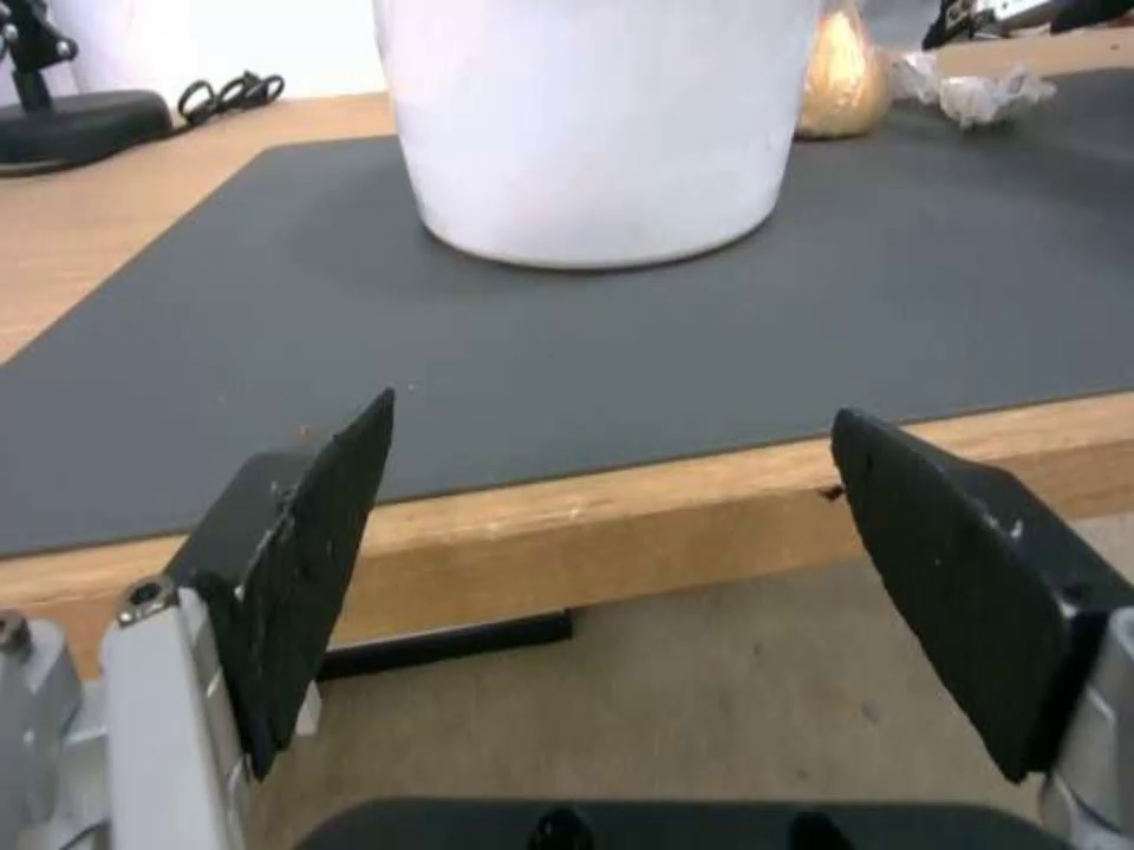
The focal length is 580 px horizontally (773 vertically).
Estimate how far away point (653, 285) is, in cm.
23.4
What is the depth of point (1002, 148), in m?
0.357
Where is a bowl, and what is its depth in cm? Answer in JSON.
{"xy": [603, 130], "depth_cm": 21.1}
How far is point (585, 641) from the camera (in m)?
1.112
